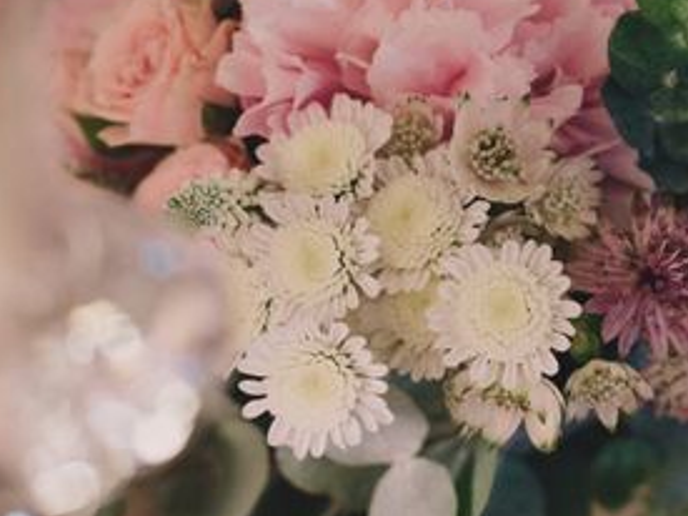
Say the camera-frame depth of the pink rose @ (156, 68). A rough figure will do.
It's 0.82 m away.
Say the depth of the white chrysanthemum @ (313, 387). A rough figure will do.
It's 0.78 m away.
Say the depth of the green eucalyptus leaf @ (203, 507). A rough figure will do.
It's 0.87 m away.
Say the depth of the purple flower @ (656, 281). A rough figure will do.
It's 0.79 m away.
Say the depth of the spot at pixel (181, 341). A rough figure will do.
It's 1.16 m away.
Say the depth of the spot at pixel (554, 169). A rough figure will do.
It's 0.79 m away.
